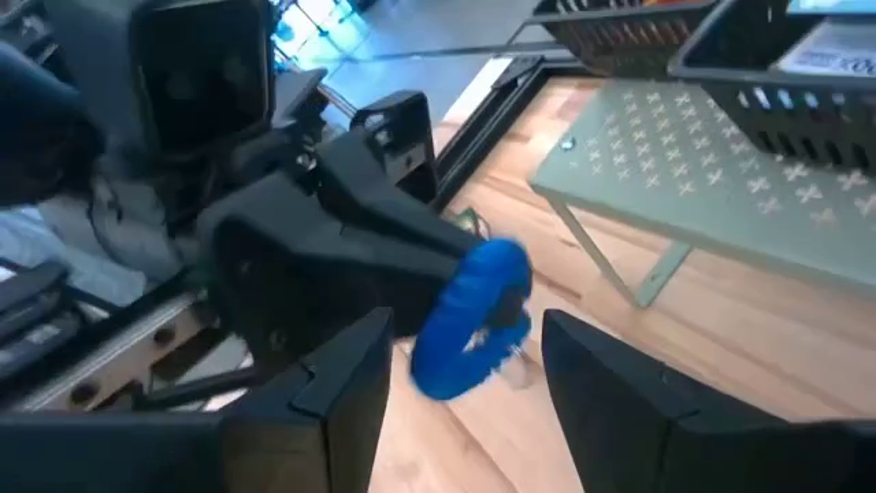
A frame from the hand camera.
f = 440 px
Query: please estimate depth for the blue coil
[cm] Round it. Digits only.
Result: 11
